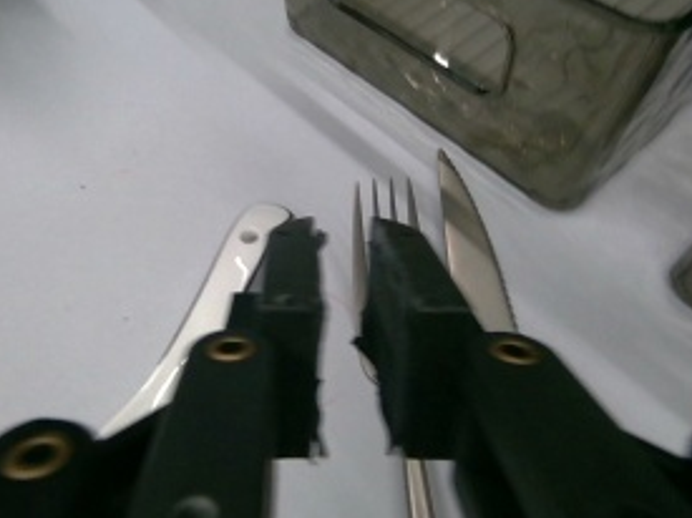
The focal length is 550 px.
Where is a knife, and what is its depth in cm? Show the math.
Position in the image: (474, 267)
Edge pixels: (445, 251), (486, 238)
Size in pixels = √((486 - 445)² + (251 - 238)²) = 43 px
Physical size ≈ 1.4 cm
Distance from the camera = focal length × physical size / size in pixels = 550 × 1.4 / 43 = 17.9 cm
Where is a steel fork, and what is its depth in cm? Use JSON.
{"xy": [418, 491], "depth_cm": 14.4}
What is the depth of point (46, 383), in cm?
17.6
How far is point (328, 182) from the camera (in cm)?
20.3
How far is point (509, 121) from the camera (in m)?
0.172
